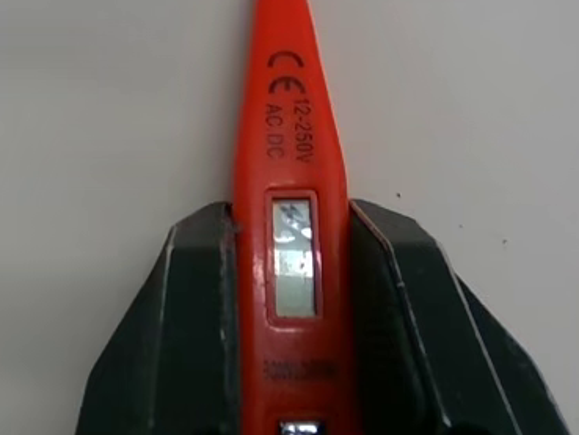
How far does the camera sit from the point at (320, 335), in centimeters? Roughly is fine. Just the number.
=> 8
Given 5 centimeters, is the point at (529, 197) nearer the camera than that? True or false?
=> False.
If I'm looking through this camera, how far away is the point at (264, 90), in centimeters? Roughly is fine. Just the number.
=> 9
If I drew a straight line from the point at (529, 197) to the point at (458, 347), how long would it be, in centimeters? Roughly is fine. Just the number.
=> 6
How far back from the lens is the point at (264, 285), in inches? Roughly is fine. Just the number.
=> 3
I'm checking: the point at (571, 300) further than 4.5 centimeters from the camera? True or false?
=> True.
